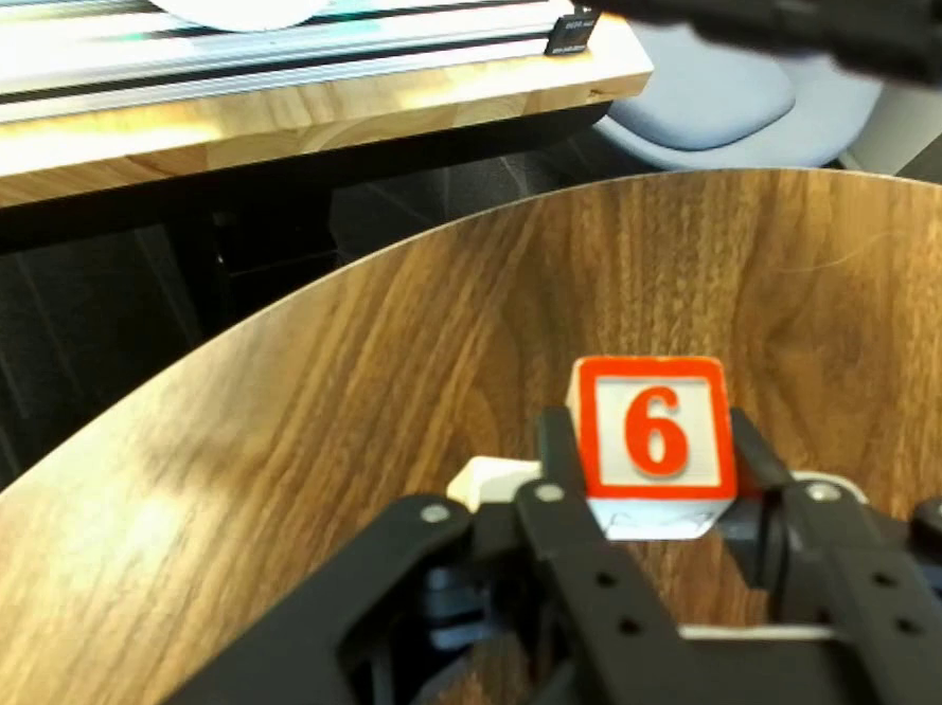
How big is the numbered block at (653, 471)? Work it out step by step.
Physical size ~ 3.6 cm
Opposite edges: (642, 357), (661, 538)
Size in the image = sqrt((661 - 642)**2 + (538 - 357)**2) = 182 px
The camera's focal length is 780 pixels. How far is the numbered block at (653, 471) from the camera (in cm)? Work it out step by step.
Distance from the camera = focal length * physical size / size in the image = 780 * 3.6 / 182 = 15.4 cm
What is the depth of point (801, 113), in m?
1.361
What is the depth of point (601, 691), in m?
0.076
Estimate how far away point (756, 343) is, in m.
0.263
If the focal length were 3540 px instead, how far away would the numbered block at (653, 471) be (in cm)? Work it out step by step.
Distance from the camera = focal length * physical size / size in the image = 3540 * 3.6 / 182 = 70.0 cm
